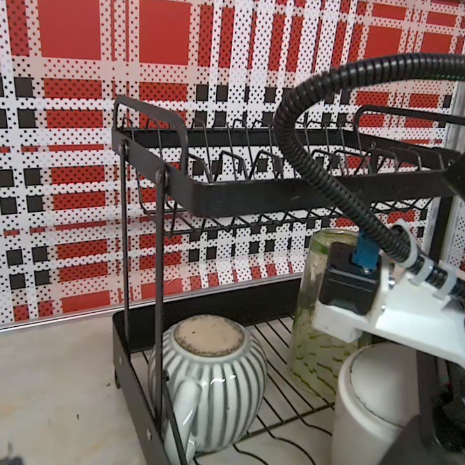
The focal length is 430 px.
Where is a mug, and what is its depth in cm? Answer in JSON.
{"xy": [215, 362], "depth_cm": 33.2}
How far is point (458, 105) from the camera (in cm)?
78.5
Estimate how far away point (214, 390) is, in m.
0.323
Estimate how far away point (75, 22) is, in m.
0.502
